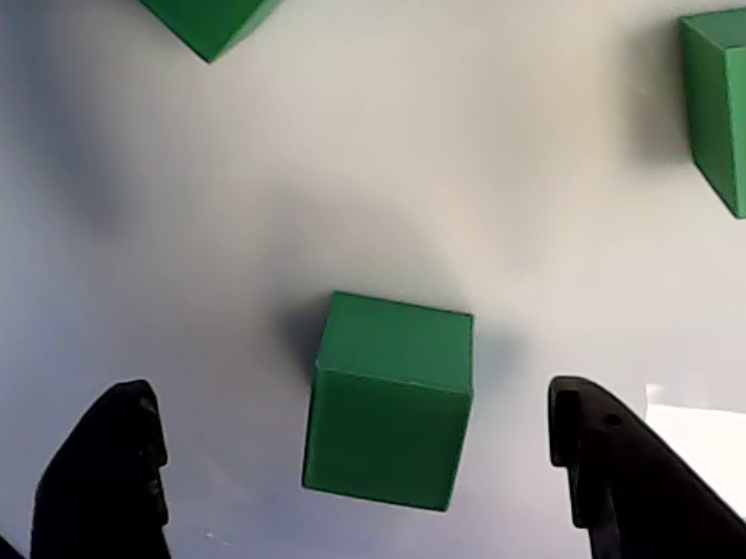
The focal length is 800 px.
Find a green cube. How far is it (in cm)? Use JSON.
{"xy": [394, 363], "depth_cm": 9.8}
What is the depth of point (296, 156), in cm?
10.1
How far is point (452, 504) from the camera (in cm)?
12.2
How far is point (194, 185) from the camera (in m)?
0.10
